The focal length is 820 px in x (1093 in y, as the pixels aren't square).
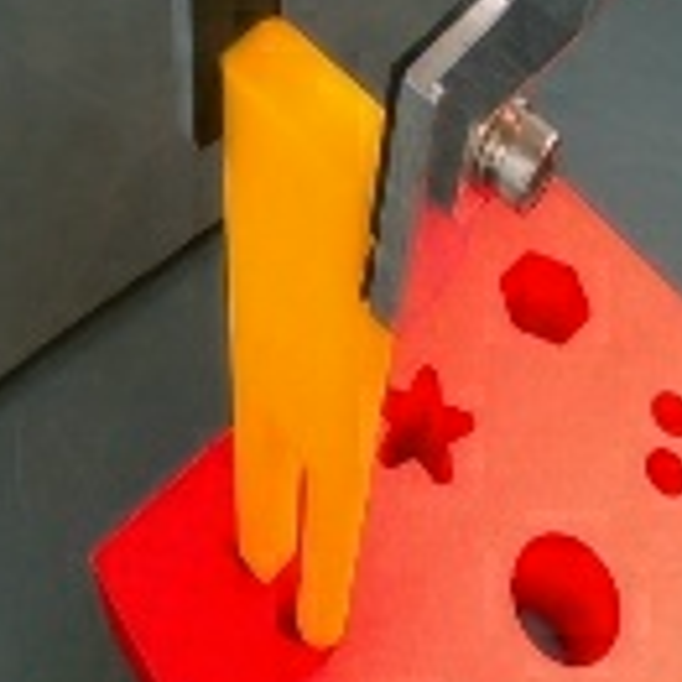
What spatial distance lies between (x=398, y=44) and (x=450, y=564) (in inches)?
8.79

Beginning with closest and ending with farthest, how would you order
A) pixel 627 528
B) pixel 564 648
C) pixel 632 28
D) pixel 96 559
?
pixel 96 559, pixel 627 528, pixel 564 648, pixel 632 28

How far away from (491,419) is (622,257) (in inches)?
3.42

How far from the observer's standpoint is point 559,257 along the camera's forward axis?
34.8 centimetres

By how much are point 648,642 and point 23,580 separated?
9.08 inches

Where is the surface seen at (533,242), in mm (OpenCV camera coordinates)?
(80, -31, 350)

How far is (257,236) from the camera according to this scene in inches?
6.40

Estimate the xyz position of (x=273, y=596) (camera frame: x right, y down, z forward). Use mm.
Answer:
(-23, 64, 271)

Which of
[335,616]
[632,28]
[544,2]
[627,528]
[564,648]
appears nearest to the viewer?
[544,2]

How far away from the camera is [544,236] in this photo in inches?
13.86

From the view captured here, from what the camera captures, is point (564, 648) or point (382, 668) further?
point (564, 648)

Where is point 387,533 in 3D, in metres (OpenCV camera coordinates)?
(0.016, 0.050, 0.285)

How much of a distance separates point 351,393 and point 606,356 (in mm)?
184

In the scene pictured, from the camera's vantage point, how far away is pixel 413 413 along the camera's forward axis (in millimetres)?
320

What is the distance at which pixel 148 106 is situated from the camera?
0.357 metres

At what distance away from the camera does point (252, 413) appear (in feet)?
0.673

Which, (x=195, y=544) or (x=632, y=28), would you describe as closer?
(x=195, y=544)

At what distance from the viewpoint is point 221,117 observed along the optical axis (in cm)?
15.3

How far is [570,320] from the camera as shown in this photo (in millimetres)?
355

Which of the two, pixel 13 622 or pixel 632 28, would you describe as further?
pixel 632 28

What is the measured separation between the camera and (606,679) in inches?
10.61

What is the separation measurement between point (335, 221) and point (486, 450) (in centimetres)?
17.3

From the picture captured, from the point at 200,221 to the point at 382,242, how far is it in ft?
0.880
